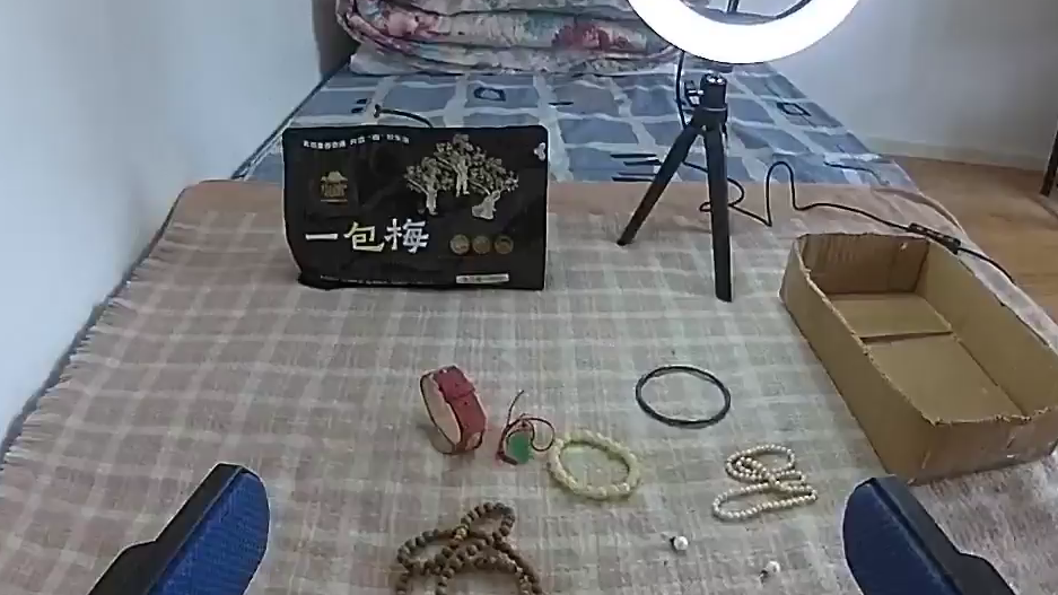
What would a ruler say the black snack bag at (418, 221) is, lengthwise?
23.7 cm
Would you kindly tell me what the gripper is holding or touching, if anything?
Nothing at all
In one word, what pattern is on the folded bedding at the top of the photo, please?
Floral
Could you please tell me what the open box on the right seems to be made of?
It seems to be made of cardboard.
